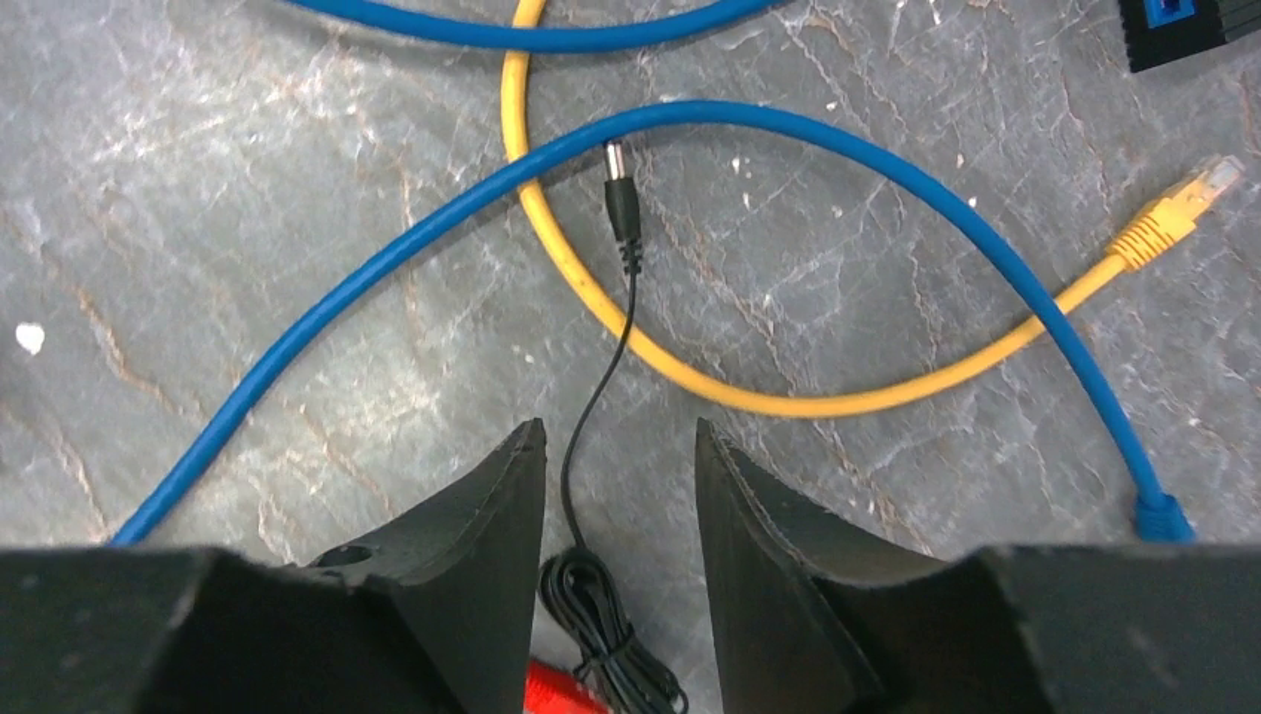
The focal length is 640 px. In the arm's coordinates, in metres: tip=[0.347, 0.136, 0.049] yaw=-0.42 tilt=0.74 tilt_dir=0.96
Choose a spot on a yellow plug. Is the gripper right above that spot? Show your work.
Yellow plug: at (1162, 223)
Going straight down, the gripper lands at: (598, 394)
Gap right in the picture ≈ 0.175 m
Gap up in the picture ≈ 0.051 m
Picture right, in the arm's axes = (cos(yaw), sin(yaw)) = (cos(-0.42), sin(-0.42)) = (0.913, -0.408)
Picture up, in the arm's axes = (-sin(yaw), cos(yaw)) = (0.408, 0.913)
Move = gap right · picture right + gap up · picture up = 0.175 · (0.913, -0.408) + 0.051 · (0.408, 0.913) = (0.181, -0.025) m
Goal = tip + move = (0.347, 0.136) + (0.181, -0.025) = (0.528, 0.111) m
Distance to move = √(0.181² + (-0.025)²) = 0.183 m
Lined up (within 0.02 m)? 0.183 ≥ 0.02, so no
